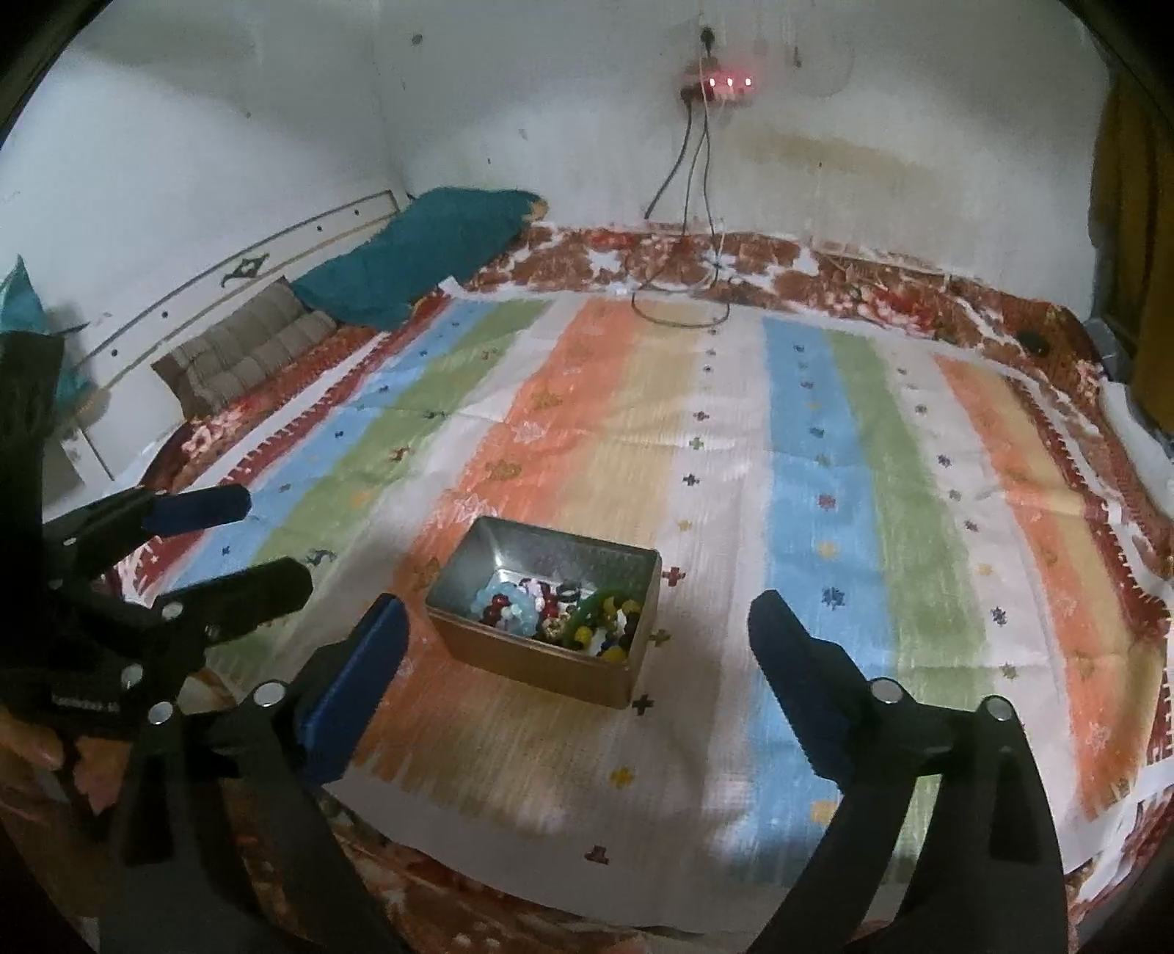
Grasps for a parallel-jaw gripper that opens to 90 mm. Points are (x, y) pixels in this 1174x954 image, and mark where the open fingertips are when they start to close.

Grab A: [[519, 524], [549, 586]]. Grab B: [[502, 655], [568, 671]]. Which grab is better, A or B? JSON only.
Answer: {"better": "A", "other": "too_narrow"}

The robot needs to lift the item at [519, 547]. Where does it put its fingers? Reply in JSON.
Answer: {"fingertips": [[519, 625], [521, 696]]}

